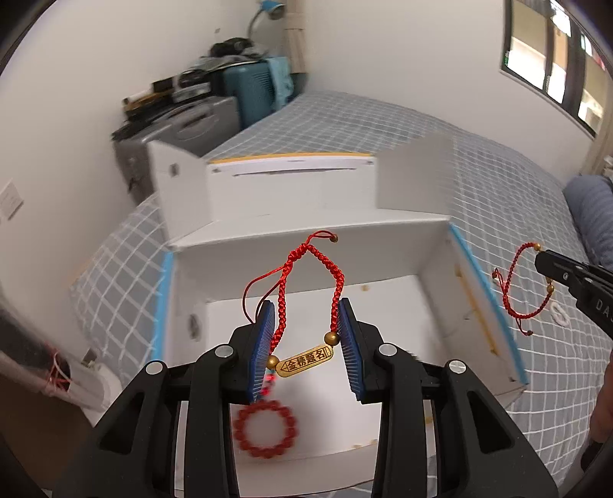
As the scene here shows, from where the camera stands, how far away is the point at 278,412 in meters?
0.22

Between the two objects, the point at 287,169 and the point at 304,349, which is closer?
the point at 304,349

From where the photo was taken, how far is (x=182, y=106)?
0.62 meters

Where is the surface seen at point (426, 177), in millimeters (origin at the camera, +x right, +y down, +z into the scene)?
(178, -109, 302)

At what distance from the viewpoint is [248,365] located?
7.1cm

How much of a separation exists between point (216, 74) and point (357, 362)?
1024 millimetres

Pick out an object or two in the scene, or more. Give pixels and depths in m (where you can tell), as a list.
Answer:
- blue pillow (590, 215)
- open white box (307, 264): 0.278 m
- gold tag (305, 358): 0.107 m
- red bead bracelet (264, 429)

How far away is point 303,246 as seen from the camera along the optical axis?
0.14 m

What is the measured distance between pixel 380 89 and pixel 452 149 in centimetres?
96.9

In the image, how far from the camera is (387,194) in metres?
0.43

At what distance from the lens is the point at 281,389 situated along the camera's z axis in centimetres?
24.0

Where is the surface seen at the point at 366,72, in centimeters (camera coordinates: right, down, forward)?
(29.9, -88.2, 88.2)

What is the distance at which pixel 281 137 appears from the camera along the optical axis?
0.73 metres

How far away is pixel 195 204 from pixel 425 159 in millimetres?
348

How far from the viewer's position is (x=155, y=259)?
0.35 m

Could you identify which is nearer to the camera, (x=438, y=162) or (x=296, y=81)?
(x=438, y=162)

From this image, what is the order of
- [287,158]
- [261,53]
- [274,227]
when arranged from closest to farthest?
[274,227], [287,158], [261,53]

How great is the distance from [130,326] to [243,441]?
0.23m
